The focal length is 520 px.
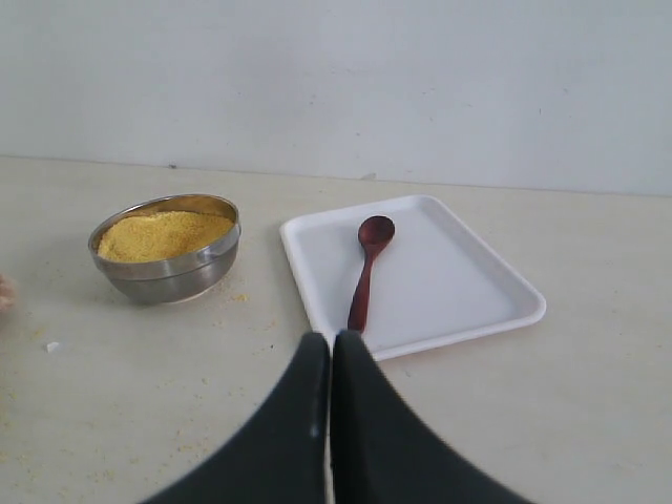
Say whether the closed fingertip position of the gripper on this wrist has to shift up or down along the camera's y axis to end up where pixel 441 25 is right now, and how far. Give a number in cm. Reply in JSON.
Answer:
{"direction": "up", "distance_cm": 26.1}

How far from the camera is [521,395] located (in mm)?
366

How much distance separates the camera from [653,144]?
57.7 cm

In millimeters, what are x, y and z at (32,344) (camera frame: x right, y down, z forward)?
(-267, 101, 463)

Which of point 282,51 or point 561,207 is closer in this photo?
point 561,207

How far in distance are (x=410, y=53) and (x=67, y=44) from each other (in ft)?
1.622

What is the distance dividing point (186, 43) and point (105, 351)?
42.8 centimetres

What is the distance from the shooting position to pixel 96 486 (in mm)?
332

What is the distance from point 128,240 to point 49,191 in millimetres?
362

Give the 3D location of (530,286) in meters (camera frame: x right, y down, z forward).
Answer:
(0.173, 0.049, 0.458)

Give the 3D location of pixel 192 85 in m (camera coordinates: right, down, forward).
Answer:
(-0.197, -0.202, 0.725)

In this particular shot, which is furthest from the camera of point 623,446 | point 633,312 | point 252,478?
point 633,312

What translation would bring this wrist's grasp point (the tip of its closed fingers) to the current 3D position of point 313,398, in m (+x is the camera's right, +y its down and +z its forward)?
(-0.003, -0.004, -0.034)

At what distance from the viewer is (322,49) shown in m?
0.639

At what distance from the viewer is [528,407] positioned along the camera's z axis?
35.6cm

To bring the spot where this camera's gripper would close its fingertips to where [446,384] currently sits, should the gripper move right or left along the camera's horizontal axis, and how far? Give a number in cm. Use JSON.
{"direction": "right", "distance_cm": 8.3}

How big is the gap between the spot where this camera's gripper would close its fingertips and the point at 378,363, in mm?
297

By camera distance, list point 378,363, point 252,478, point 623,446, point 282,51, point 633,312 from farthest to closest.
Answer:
point 282,51 > point 633,312 > point 378,363 > point 623,446 > point 252,478

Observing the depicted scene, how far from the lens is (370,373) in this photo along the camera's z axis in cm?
9.5

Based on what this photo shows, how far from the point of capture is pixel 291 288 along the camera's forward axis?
506 millimetres

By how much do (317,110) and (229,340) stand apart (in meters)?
0.357

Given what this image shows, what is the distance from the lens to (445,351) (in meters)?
0.411

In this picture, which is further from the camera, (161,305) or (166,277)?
(161,305)

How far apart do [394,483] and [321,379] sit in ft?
0.101

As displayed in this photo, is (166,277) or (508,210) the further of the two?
(508,210)

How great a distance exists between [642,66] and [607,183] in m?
0.136

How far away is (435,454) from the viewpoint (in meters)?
0.071
